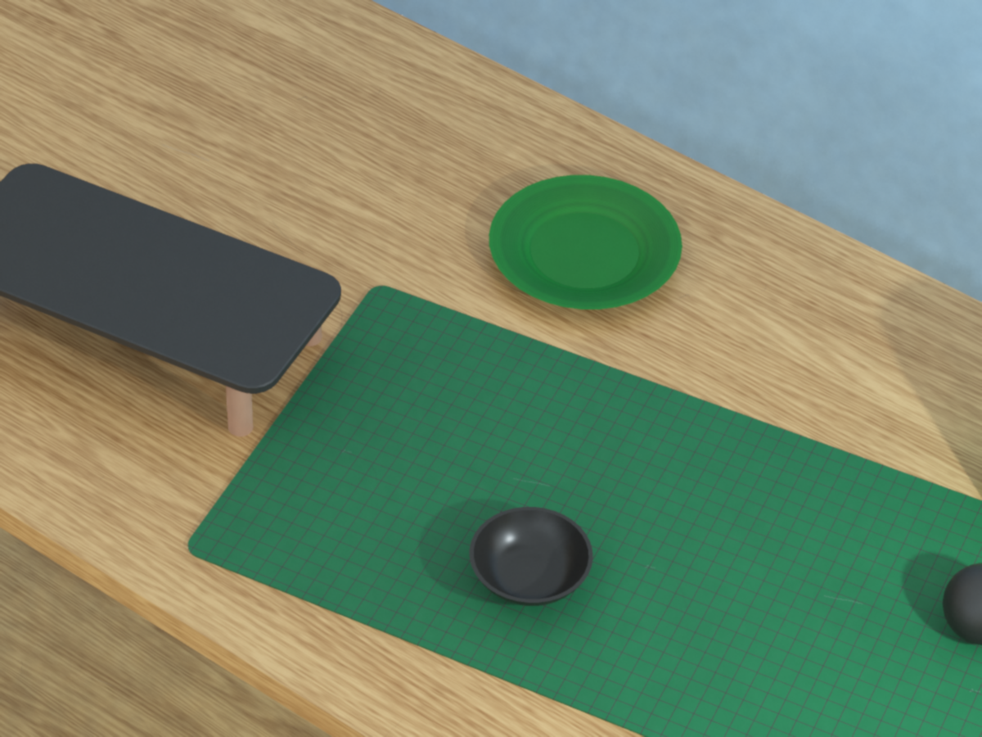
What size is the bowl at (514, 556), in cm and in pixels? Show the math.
Physical size ≈ 8.6 cm
Edge pixels: (470, 556), (592, 556)
Size in pixels = 592 − 470 = 122 px
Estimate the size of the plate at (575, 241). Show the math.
Physical size ≈ 15.1 cm
Edge pixels: (489, 241), (681, 241)
Size in pixels = 681 − 489 = 192 px
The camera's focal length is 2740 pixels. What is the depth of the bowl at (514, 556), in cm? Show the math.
Distance = focal length × physical size / size in pixels = 2740 × 8.6 / 122 = 193.1 cm
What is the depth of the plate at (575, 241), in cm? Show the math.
Distance = focal length × physical size / size in pixels = 2740 × 15.1 / 192 = 215.5 cm
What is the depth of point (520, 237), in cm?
216.4
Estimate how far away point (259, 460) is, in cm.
200.6
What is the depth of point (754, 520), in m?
1.98
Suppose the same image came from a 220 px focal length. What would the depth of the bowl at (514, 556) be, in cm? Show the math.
Distance = focal length × physical size / size in pixels = 220 × 8.6 / 122 = 15.5 cm
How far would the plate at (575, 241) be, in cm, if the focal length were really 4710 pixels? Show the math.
Distance = focal length × physical size / size in pixels = 4710 × 15.1 / 192 = 370.4 cm
